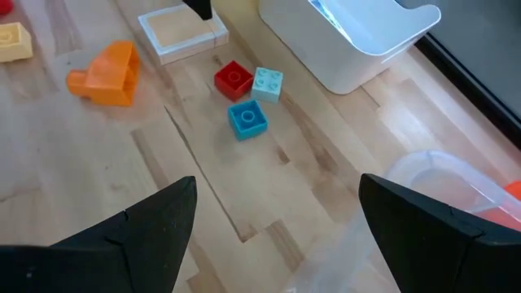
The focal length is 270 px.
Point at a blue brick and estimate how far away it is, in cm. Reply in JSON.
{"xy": [248, 120], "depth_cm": 27.2}
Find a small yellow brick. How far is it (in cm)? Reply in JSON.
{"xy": [15, 37], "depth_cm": 28.1}
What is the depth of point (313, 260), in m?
0.248
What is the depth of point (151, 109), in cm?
28.8
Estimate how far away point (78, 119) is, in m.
0.272
